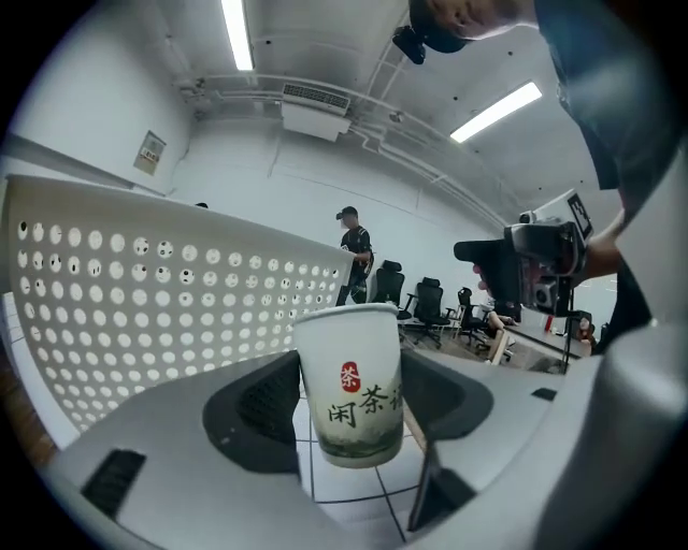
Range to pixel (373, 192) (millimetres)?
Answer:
2598 mm.
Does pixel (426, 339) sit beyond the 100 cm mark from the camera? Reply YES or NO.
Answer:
YES.
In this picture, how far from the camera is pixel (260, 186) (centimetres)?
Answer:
218.3 cm.
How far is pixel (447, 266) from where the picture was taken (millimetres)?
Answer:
3140 mm.
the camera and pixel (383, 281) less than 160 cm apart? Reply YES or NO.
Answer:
NO.
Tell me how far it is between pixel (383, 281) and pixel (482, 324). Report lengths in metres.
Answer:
2.426 m.
